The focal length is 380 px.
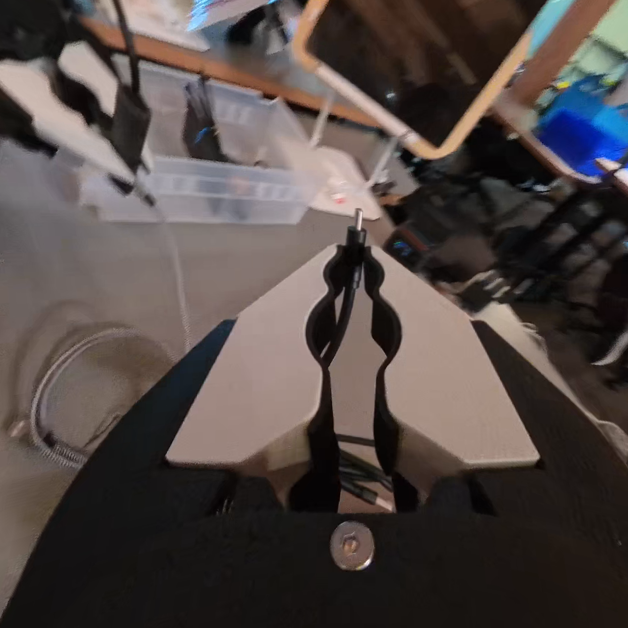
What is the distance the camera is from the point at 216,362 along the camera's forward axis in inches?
3.48

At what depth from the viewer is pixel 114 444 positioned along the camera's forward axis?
74 mm

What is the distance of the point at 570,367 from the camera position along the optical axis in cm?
197.5

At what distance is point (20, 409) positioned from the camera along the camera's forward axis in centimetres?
32.7

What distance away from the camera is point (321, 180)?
52.2 cm

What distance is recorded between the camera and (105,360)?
371 mm

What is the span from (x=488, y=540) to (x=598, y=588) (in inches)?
0.51

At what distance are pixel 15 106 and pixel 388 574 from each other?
1.078 ft

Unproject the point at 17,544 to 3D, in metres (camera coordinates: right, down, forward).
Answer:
(-0.187, 0.145, 0.283)

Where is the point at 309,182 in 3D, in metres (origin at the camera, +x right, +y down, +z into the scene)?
(-0.003, -0.188, 0.520)

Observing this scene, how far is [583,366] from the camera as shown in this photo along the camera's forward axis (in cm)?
201.7

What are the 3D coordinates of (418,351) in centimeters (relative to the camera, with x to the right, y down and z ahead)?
(2.4, 0.8, 8.5)

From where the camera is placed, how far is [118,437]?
0.075 meters

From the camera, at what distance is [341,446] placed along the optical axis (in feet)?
1.334

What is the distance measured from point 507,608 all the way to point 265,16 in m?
1.070
